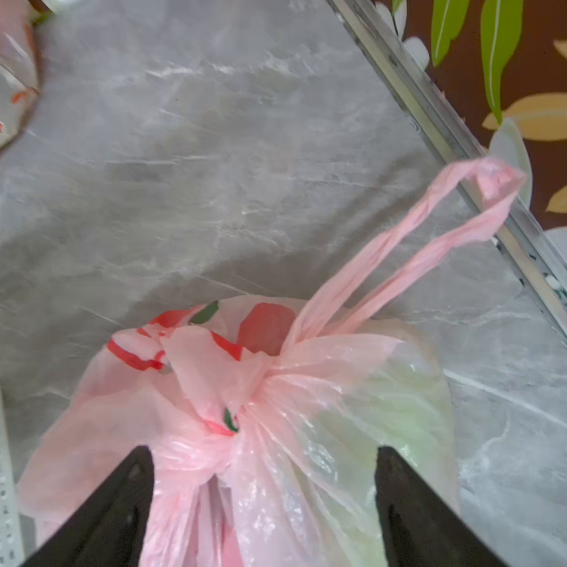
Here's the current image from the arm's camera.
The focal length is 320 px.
Query: Suppose you drive the end effector forward by 0.08 meters. Would you still come up short of the pink plastic bag at 264,392? (Y/N)
Result: N
Query: Is the closest approach of the TCP's axis to the pink plastic bag at 264,392 within 0.014 meters? (Y/N)
Result: N
